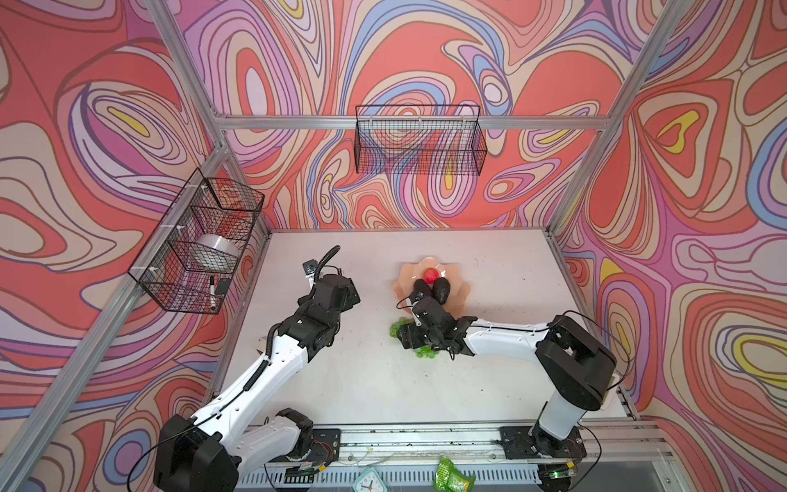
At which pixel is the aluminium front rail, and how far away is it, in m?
(646, 443), 0.770 m
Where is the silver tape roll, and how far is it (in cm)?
(216, 251), 71.1 cm
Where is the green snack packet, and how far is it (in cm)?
(448, 477), 70.1 cm
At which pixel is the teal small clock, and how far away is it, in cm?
(370, 481), 68.4 cm
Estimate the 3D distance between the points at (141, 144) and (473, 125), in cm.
85.1
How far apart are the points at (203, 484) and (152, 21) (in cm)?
95.5
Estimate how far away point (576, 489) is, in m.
0.696
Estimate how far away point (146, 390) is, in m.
0.668
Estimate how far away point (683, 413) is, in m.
0.707
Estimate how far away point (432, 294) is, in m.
0.998
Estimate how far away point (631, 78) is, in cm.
83.1
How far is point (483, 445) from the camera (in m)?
0.765
